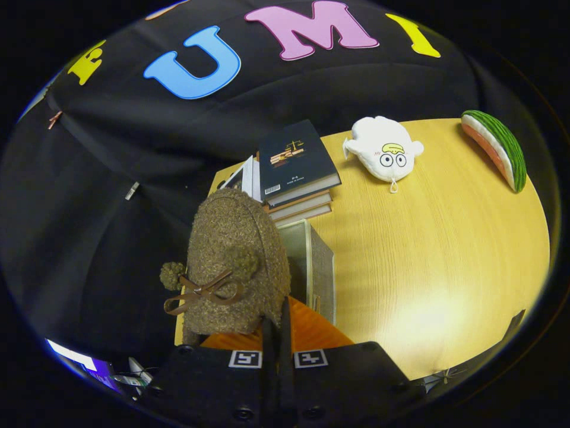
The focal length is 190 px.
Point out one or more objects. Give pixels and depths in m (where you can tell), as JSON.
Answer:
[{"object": "storage box", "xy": [316, 261], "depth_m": 0.255}, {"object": "fuzzy brown shoe", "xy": [237, 261], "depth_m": 0.115}, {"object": "table", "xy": [445, 309]}]

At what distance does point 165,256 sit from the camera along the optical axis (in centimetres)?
86.9

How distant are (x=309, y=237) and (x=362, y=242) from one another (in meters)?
0.192

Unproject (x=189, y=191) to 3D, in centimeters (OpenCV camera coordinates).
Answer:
(-50.4, -14.0, 94.3)

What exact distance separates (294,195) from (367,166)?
0.647 ft

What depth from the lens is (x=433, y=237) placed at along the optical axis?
0.313m

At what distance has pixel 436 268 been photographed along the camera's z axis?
27.8 centimetres

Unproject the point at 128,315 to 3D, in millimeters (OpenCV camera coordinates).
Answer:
(-709, 524, 542)

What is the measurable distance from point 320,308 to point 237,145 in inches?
28.53

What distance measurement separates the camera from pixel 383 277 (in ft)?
1.063

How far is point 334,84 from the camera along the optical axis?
0.504m

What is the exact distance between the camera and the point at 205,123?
62.8 centimetres

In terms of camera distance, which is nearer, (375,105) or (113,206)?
(375,105)

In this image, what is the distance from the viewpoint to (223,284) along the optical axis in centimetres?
11.0

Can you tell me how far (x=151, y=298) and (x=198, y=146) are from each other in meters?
0.844

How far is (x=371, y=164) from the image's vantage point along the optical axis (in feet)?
1.327

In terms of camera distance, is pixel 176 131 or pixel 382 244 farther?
pixel 176 131

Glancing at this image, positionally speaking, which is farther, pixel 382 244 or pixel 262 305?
pixel 382 244
